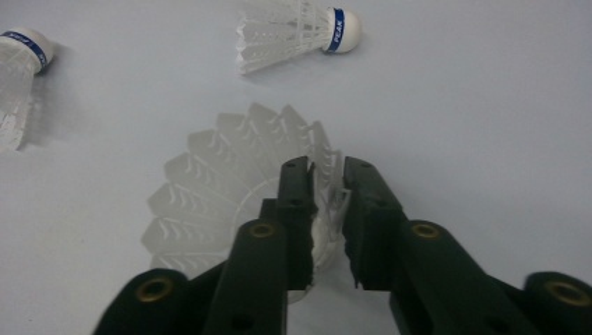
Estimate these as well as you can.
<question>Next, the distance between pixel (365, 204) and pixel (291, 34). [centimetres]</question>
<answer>About 13.7 centimeters</answer>
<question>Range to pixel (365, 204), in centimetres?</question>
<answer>About 7.7 centimeters</answer>
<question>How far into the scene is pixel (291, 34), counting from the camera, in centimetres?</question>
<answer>About 18.0 centimeters</answer>
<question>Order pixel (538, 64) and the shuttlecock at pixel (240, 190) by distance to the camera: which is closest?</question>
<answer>The shuttlecock at pixel (240, 190)</answer>
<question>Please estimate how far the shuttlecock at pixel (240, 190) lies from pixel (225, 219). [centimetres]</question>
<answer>About 1.7 centimeters</answer>
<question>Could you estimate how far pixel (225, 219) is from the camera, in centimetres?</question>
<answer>About 15.8 centimeters</answer>
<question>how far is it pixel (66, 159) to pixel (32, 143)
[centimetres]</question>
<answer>About 2.7 centimeters</answer>
